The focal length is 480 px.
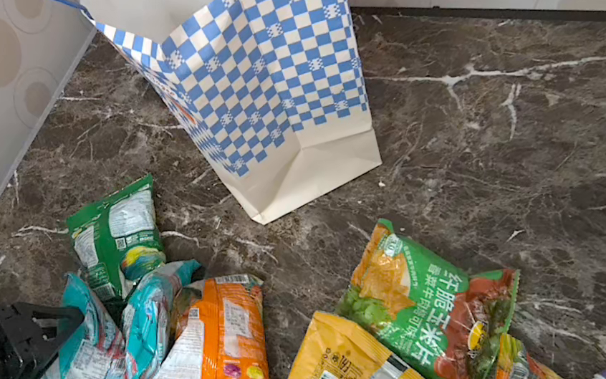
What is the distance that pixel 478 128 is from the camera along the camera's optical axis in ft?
1.922

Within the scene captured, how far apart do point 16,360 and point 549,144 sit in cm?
56.5

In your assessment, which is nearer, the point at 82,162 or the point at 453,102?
the point at 453,102

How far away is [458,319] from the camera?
44.6 cm

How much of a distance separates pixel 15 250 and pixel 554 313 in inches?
25.88

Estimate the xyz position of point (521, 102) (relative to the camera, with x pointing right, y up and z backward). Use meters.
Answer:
(0.230, 0.088, -0.591)

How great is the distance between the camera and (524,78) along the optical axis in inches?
23.84

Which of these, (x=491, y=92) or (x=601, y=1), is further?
(x=601, y=1)

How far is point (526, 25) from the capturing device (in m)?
0.641

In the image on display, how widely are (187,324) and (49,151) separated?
434 mm

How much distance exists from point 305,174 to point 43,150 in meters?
0.452

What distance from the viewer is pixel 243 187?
1.707 ft

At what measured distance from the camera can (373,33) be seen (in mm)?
687

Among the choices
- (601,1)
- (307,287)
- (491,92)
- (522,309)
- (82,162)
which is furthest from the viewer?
(82,162)

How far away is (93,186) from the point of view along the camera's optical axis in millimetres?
664

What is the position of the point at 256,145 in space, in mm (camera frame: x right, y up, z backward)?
(-50, 41, -491)

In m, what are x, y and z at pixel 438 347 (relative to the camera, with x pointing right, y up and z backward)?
(0.110, -0.125, -0.436)

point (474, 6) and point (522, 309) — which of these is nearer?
point (522, 309)

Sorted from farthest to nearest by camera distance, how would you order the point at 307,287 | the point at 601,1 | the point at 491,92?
1. the point at 601,1
2. the point at 491,92
3. the point at 307,287

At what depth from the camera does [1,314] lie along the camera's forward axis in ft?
1.341

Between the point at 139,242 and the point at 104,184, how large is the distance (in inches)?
5.82

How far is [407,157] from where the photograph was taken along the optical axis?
1.919 ft

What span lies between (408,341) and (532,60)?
0.351 metres
